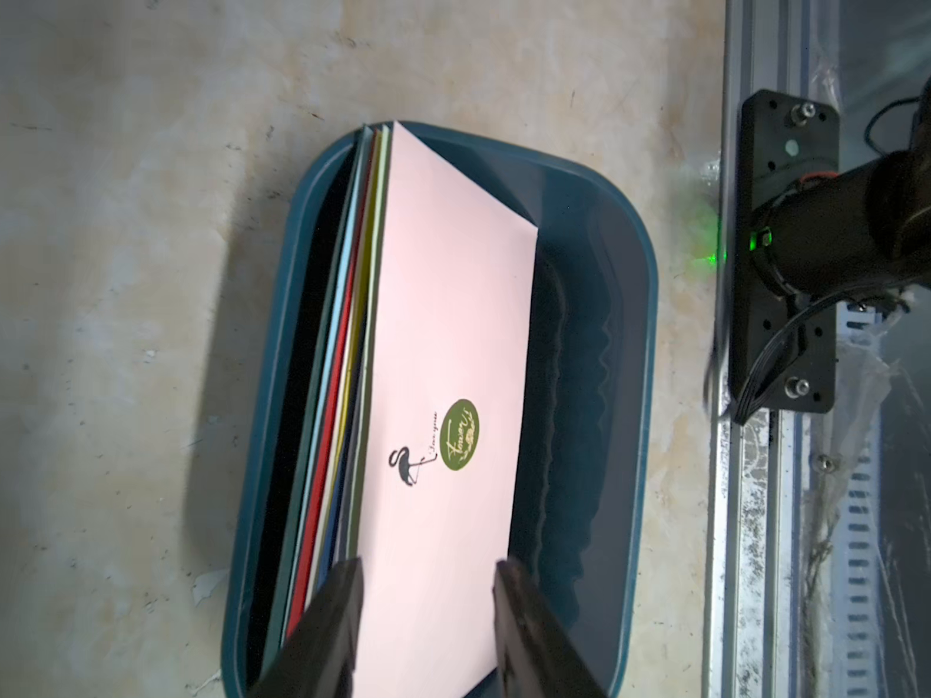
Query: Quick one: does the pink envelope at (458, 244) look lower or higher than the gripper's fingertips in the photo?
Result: higher
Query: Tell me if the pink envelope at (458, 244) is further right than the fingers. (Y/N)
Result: Y
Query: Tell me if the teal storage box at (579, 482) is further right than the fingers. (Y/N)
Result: Y
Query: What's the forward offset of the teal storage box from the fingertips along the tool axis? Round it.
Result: around 4 inches
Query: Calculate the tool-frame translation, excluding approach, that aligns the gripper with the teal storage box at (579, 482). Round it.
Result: 3 inches to the right; 2 inches down
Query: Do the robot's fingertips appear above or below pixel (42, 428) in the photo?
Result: below
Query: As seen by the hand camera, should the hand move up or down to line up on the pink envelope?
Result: up
